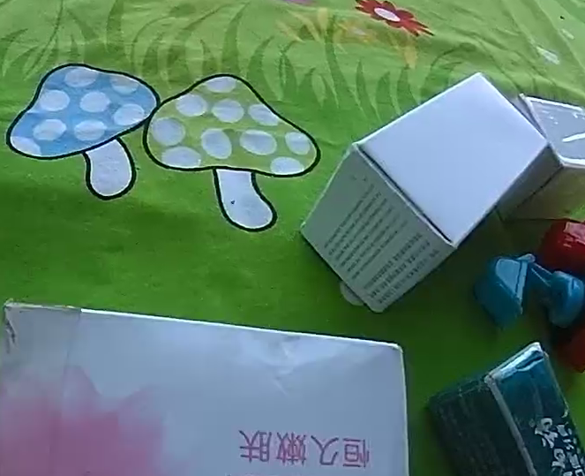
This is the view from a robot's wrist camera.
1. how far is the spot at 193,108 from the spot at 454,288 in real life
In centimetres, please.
10.8cm
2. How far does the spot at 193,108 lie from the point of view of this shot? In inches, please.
7.3in
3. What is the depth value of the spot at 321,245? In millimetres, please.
163mm
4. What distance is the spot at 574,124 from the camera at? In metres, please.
0.197m
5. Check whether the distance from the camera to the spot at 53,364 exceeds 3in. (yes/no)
Yes
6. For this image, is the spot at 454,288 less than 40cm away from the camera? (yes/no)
Yes
